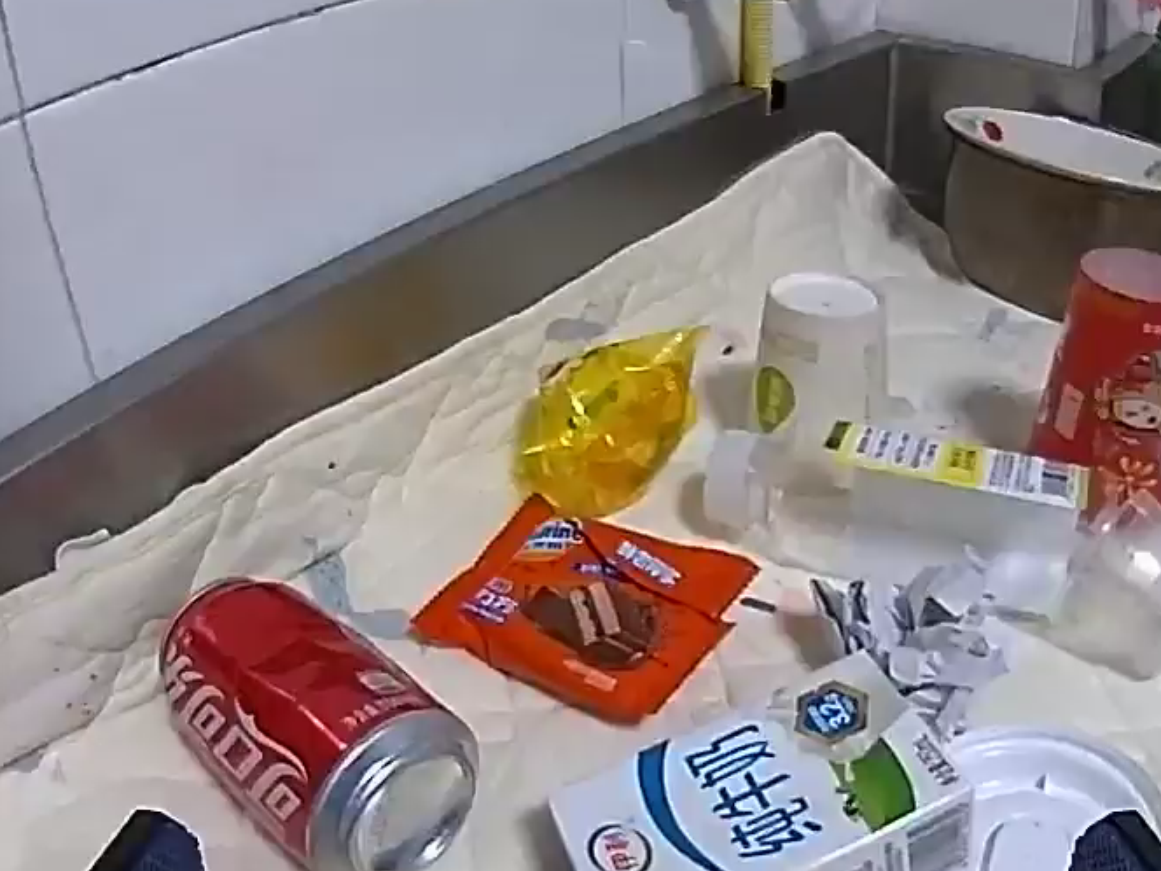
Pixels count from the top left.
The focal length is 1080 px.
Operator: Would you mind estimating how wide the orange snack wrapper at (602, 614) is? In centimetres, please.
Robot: 9.8
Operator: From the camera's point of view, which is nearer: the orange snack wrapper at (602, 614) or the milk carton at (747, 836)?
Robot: milk carton
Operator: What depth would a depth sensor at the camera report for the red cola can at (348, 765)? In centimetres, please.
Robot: 29.1
